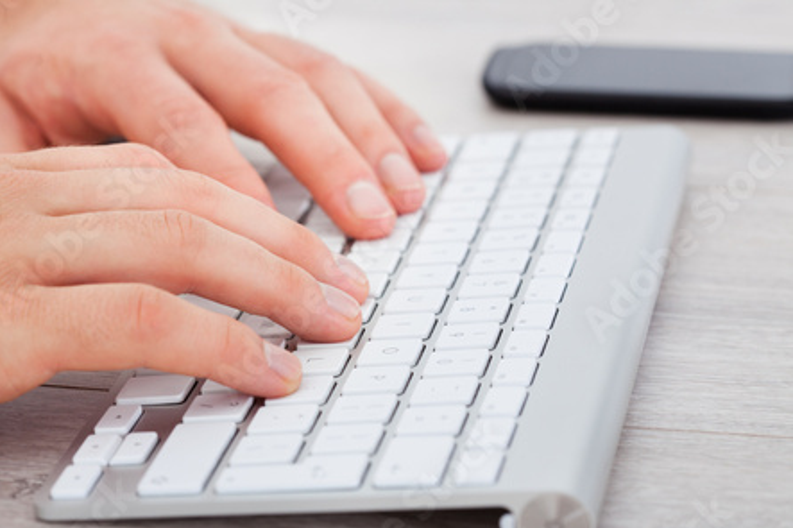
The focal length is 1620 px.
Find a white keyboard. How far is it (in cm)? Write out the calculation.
Position in the image: (430, 358)
Edge pixels: (43, 514), (677, 208)
Size in the image = sqrt((677 - 43)**2 + (514 - 208)**2) = 704 px
Physical size ~ 18.0 cm
Distance from the camera = focal length * physical size / size in the image = 1620 * 18.0 / 704 = 41.4 cm
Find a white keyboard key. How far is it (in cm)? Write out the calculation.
Position in the image: (296, 476)
Edge pixels: (215, 484), (366, 468)
Size in the image = sqrt((366 - 215)**2 + (484 - 468)**2) = 152 px
Physical size ~ 3.6 cm
Distance from the camera = focal length * physical size / size in the image = 1620 * 3.6 / 152 = 38.4 cm
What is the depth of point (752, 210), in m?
0.52
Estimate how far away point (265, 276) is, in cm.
44.2
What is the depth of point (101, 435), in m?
0.41
